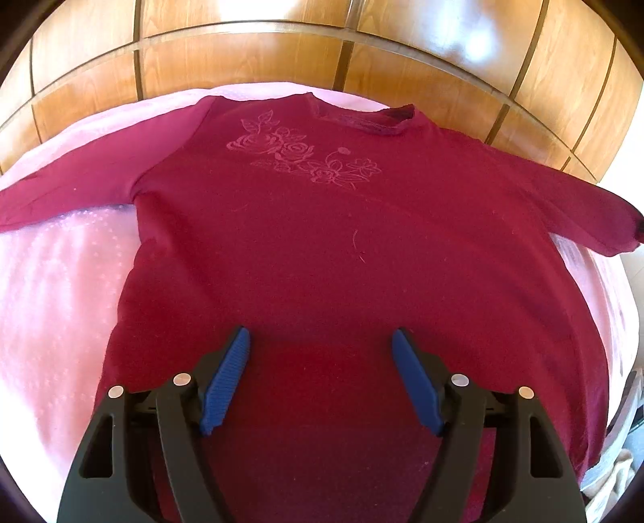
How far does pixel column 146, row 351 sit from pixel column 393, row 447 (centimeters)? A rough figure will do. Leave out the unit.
13

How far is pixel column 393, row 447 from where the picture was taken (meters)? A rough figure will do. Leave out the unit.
0.09

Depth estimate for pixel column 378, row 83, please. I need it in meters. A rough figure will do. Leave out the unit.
0.37

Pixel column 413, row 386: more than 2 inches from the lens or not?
Yes

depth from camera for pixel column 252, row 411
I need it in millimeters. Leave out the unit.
89

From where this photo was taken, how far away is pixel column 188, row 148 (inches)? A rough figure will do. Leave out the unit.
7

